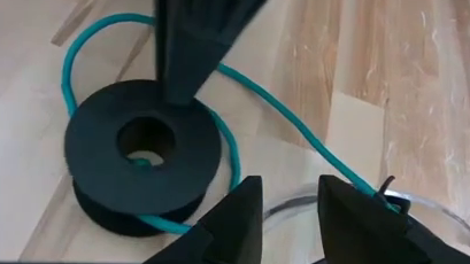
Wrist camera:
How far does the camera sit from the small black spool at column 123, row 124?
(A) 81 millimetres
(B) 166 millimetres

(B)

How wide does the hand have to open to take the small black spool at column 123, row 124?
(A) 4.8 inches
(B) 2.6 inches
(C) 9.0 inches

(B)

